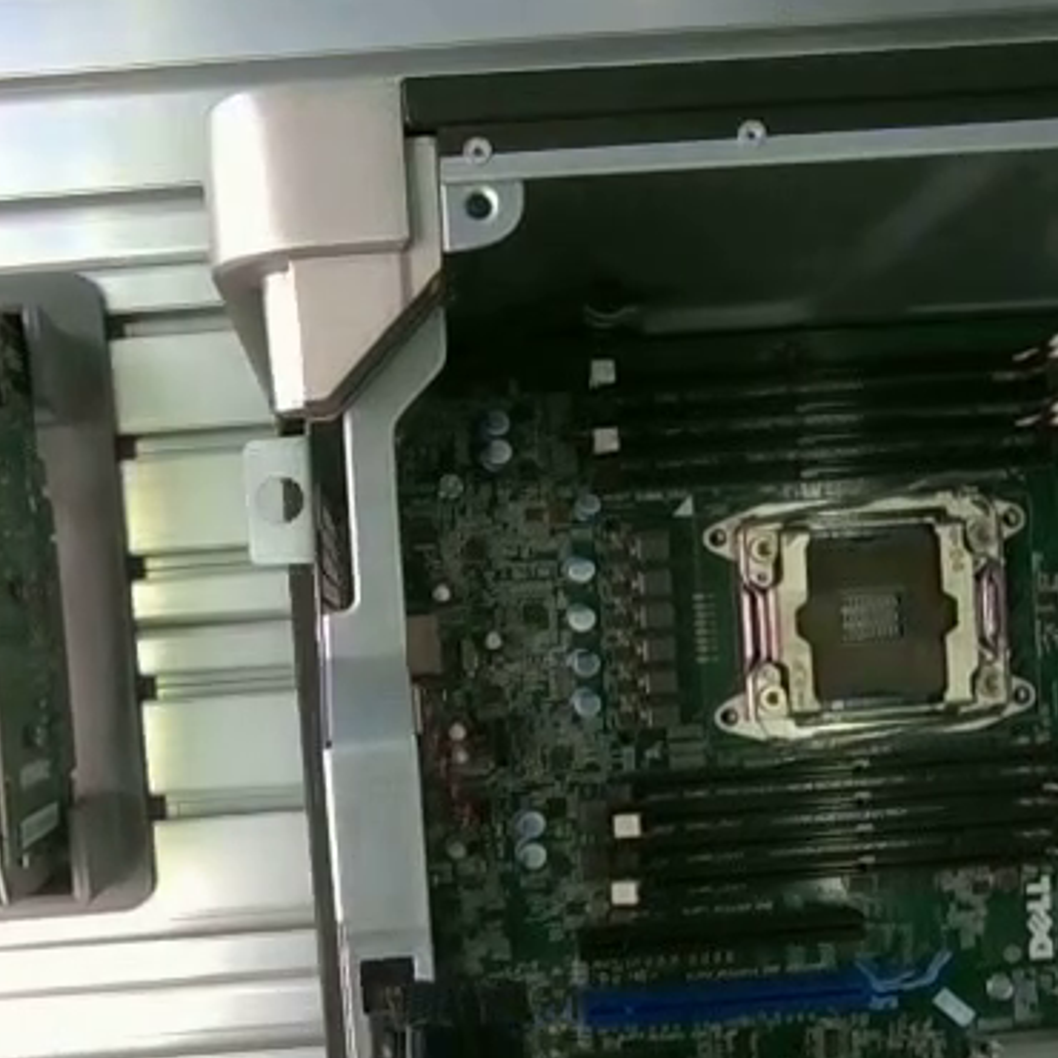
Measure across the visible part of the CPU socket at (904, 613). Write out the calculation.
Real span ≈ 8.3 cm
Edge pixels: (741, 624), (1004, 607)
Span in pixels = √((1004 - 741)² + (624 - 607)²) = 264 px
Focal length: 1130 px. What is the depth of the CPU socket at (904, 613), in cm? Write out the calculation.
Depth = focal length · real span / span in pixels = 1130 · 8.3 / 264 = 35.5 cm
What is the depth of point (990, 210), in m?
0.268
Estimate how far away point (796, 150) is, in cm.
20.3
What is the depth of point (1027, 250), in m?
0.297
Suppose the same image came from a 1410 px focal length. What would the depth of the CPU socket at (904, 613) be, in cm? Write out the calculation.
Depth = focal length · real span / span in pixels = 1410 · 8.3 / 264 = 44.3 cm
